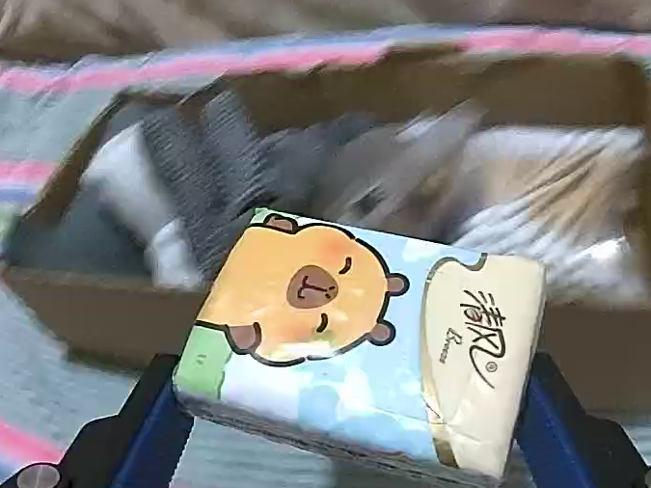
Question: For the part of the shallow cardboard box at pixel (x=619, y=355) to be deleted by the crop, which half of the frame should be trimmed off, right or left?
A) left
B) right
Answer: B

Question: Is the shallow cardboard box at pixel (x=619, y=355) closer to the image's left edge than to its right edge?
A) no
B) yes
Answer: A

